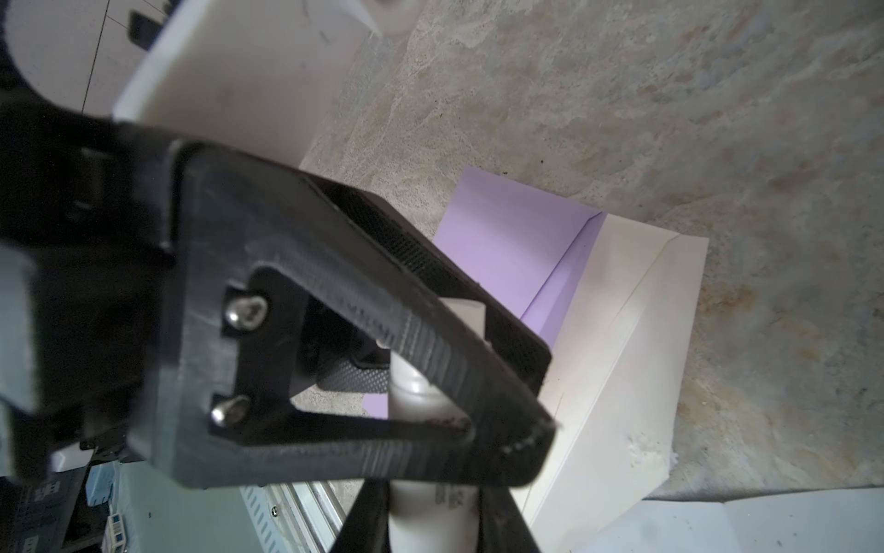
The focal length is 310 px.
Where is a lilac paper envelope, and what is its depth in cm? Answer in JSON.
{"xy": [514, 233], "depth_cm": 23.0}
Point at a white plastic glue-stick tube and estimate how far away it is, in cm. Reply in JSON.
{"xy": [434, 511], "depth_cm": 6.5}
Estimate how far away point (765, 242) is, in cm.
16.2
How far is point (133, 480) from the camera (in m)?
0.607
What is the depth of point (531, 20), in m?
0.246
